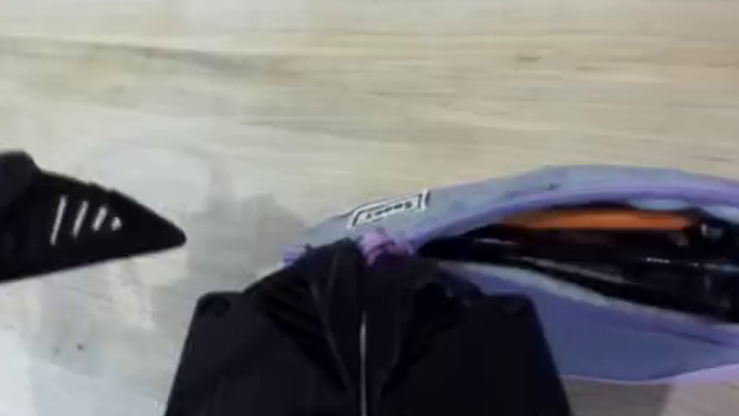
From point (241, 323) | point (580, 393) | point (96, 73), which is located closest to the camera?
point (241, 323)

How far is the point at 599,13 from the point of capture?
32.2cm

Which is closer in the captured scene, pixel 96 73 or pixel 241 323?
pixel 241 323

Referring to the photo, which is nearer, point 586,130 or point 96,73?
point 586,130

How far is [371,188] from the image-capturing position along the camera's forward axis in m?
0.350

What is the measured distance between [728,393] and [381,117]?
0.733 feet

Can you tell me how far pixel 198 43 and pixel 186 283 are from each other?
0.535 feet

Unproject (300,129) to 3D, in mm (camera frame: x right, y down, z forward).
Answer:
(-43, -49, 372)

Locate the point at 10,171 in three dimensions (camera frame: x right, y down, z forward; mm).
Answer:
(-125, -13, 207)

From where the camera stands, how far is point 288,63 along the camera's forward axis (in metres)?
0.382

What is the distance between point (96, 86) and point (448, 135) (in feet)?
0.868

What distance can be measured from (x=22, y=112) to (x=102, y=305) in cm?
17.1

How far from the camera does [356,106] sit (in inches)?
14.24

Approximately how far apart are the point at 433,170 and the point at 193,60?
0.617 feet

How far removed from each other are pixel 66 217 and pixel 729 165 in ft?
0.961

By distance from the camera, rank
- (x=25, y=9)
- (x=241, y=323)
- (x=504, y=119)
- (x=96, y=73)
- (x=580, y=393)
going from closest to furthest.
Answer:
1. (x=241, y=323)
2. (x=580, y=393)
3. (x=504, y=119)
4. (x=96, y=73)
5. (x=25, y=9)

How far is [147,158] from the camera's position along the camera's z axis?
1.338 feet

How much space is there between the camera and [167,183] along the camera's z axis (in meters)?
0.399

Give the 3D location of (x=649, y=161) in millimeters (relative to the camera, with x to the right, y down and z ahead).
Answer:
(139, -23, 302)

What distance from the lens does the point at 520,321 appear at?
0.459 ft

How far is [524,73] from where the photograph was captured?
1.085ft

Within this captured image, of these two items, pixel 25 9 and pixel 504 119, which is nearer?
pixel 504 119

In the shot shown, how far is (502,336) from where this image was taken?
13.6 centimetres
